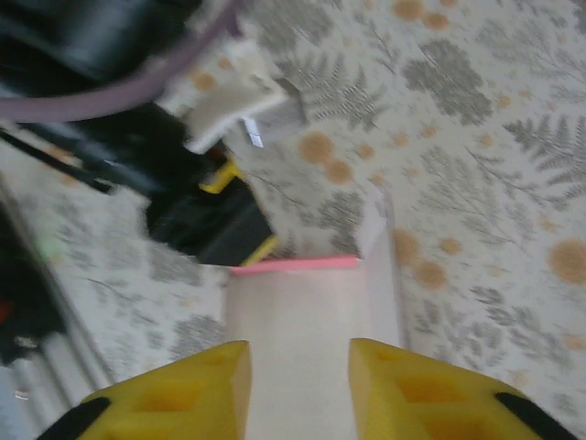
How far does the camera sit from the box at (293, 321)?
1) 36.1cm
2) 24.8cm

1) 36.1cm

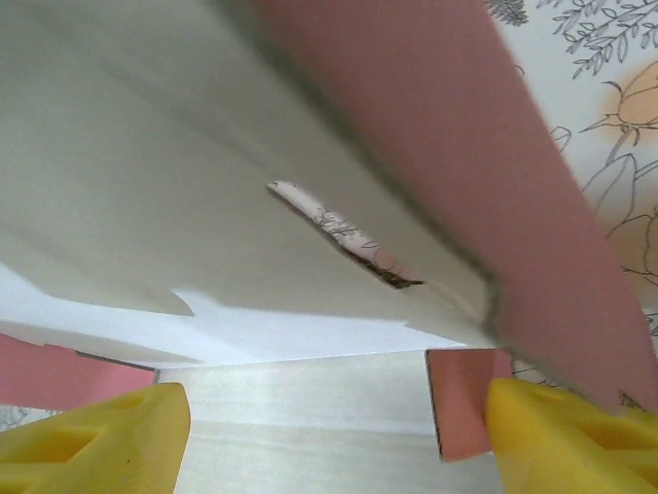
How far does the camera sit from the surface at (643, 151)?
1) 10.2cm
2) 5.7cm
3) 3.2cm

1) 10.2cm

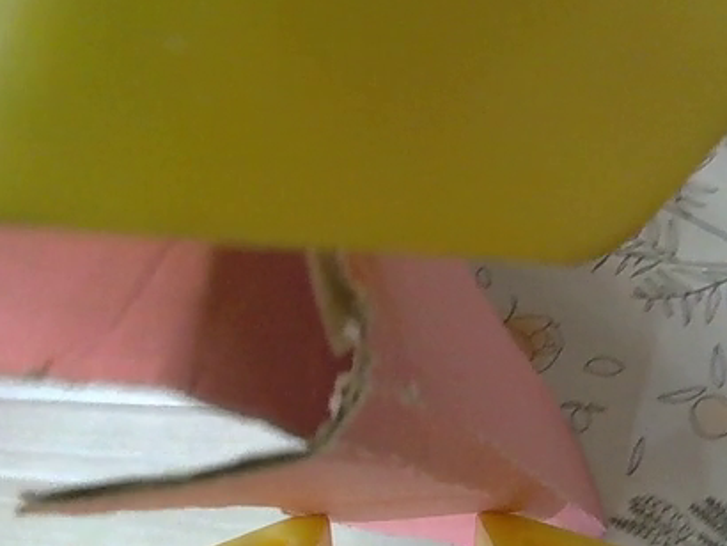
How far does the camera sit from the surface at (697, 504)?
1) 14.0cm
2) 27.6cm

1) 14.0cm

